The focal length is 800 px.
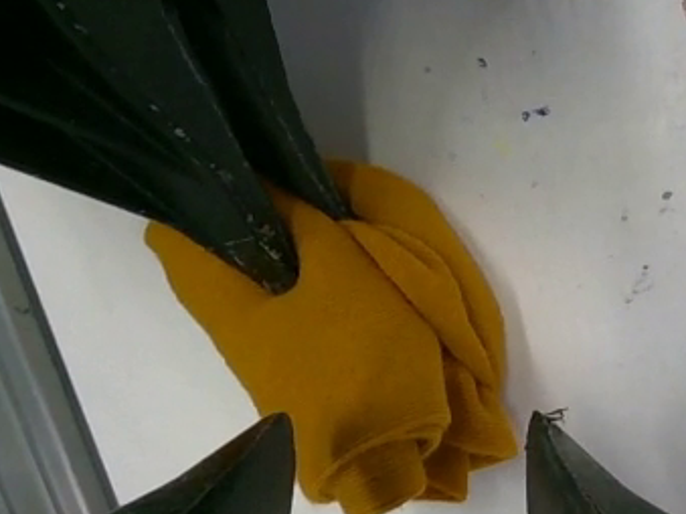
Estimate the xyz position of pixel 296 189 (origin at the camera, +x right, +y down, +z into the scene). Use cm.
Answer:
(-1.0, -1.4, 17.6)

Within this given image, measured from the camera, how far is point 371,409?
0.526 feet

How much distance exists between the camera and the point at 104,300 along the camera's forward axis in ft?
0.852

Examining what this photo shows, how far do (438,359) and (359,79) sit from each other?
2.72 inches

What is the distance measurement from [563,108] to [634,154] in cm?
1.8

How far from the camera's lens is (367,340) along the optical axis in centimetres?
16.6

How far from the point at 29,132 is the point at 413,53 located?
8.3 cm

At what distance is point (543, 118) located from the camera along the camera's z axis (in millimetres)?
172

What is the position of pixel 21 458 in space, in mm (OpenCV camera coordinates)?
(-119, 76, 305)

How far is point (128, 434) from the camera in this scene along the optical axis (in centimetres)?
27.2

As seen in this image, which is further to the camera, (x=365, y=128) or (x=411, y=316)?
(x=365, y=128)

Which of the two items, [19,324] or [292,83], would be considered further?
[19,324]

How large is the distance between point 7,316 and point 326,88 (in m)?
0.153

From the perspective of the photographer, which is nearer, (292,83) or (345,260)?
(345,260)

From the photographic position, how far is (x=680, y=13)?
152 millimetres

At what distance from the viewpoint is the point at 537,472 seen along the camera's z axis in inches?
5.06

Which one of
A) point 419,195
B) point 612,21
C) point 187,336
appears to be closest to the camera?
point 612,21

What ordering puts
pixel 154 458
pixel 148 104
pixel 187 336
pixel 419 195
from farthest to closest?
pixel 154 458 > pixel 187 336 > pixel 419 195 > pixel 148 104

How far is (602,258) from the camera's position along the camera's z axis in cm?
17.2

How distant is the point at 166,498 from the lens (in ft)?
0.338

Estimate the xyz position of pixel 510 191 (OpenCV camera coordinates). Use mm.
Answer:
(38, -15, 180)

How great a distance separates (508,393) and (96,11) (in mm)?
124

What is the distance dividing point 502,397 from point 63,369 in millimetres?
160
